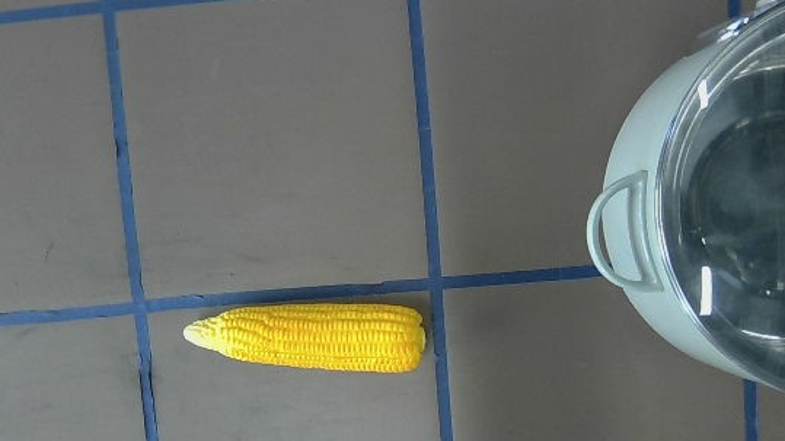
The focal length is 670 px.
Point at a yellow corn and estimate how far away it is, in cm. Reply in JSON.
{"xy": [332, 336], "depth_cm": 49.5}
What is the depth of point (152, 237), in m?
0.542
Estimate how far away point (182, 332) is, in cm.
54.7
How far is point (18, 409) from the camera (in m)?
0.557
